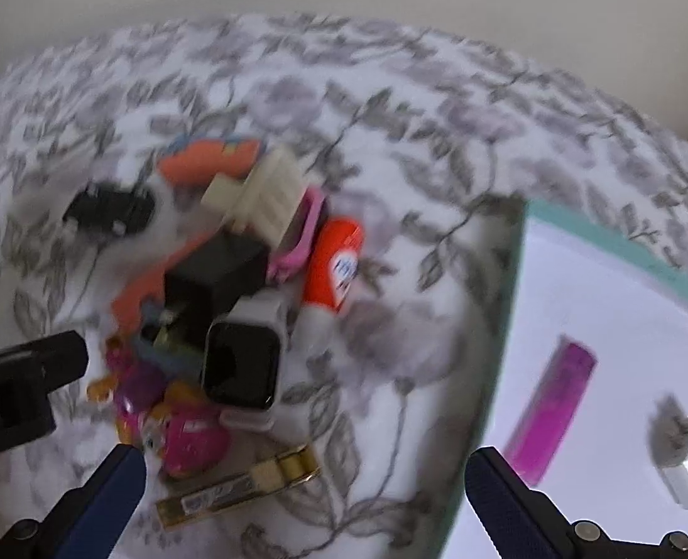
The purple lighter near (552, 411) has a depth from the camera of 17 cm.
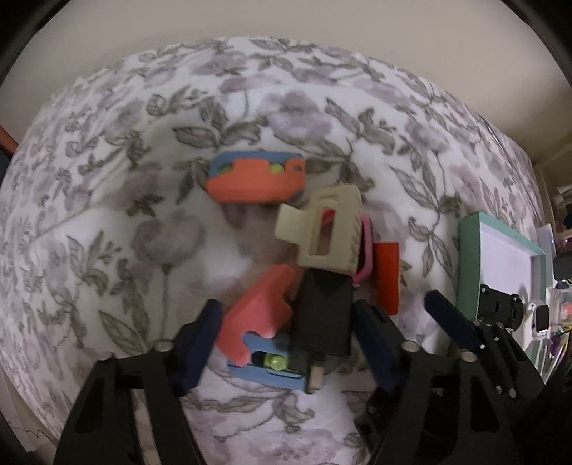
The flowered fleece blanket near (107, 215) has a depth from the camera of 15 cm.
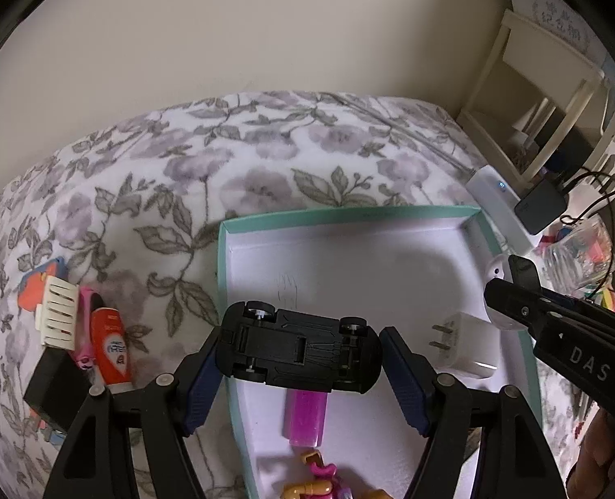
The black toy car near (297, 354) has a depth from the camera of 10 cm.
